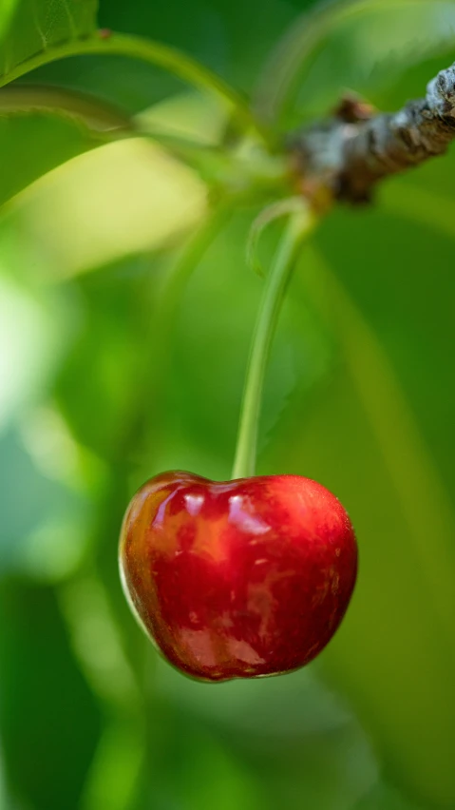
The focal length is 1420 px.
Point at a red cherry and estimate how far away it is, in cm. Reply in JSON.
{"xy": [237, 571], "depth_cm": 13.8}
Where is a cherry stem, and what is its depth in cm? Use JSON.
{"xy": [266, 337], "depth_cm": 15.4}
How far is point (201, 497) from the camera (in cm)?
14.1
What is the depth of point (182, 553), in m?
0.14
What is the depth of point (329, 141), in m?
0.19
